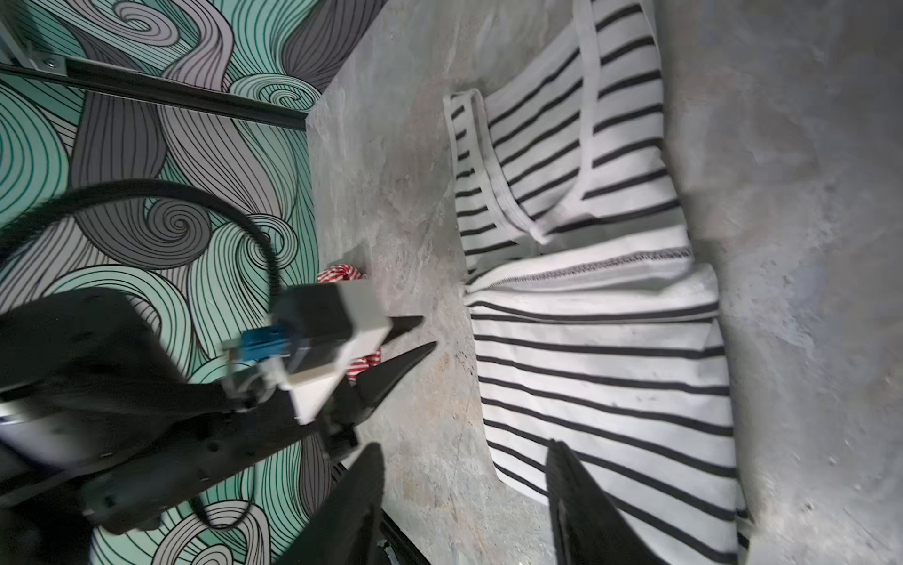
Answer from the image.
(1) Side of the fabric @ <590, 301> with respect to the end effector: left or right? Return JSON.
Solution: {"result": "right"}
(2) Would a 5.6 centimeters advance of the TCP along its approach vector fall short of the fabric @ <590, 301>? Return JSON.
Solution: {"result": true}
